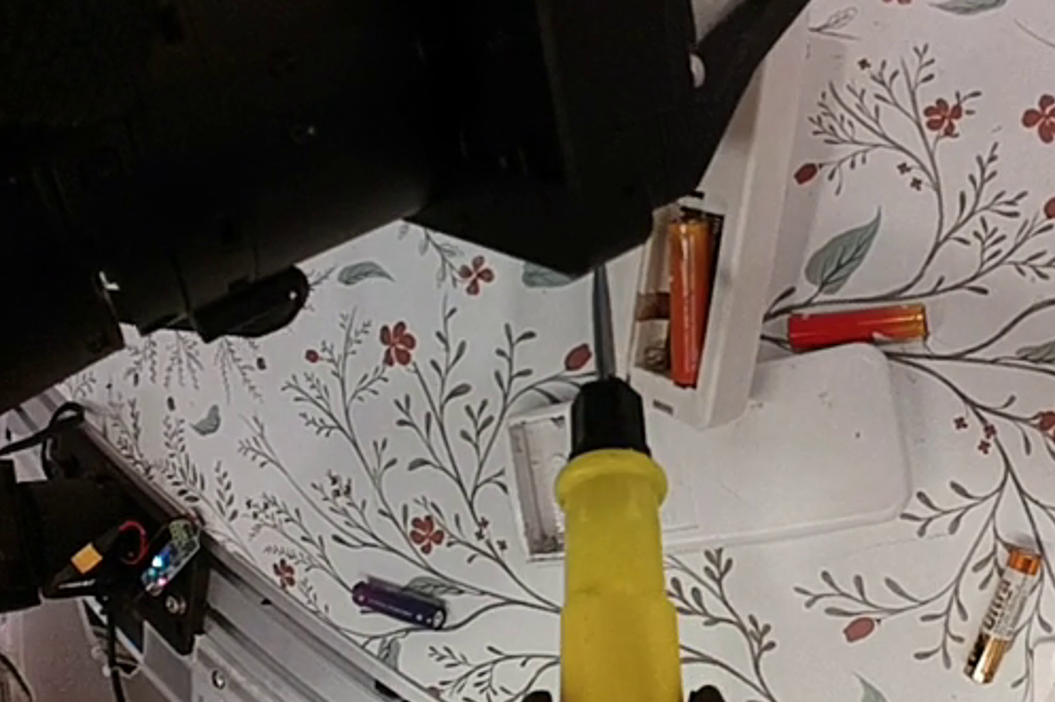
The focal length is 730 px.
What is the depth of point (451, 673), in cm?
26.8
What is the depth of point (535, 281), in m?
0.263
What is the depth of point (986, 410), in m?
0.201
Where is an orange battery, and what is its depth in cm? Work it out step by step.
Pixel: (688, 234)
Edge pixels: (690, 217), (690, 387)
Size in the image = 387 - 217 = 170 px
True size: about 4.4 cm
Depth = focal length * true size / size in the image = 730 * 4.4 / 170 = 18.9 cm
